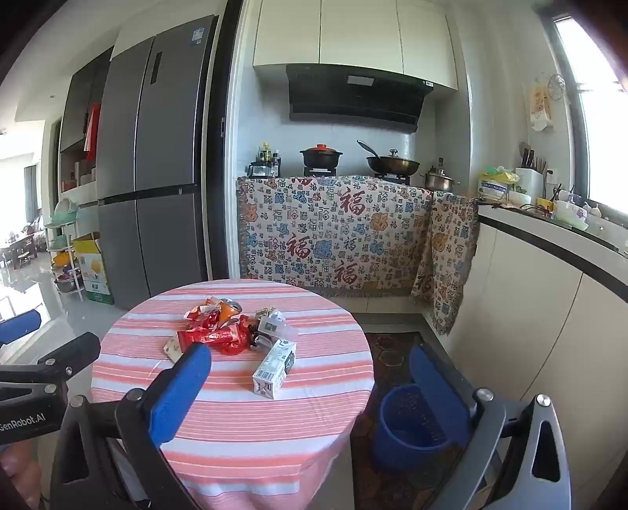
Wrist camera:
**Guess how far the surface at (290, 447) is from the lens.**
296 mm

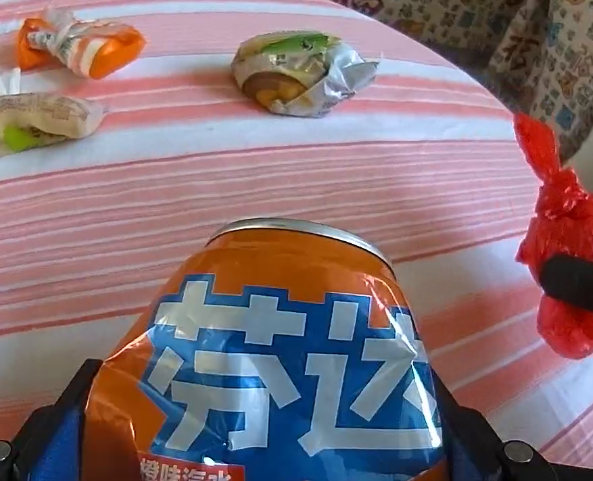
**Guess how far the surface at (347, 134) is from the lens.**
261 mm

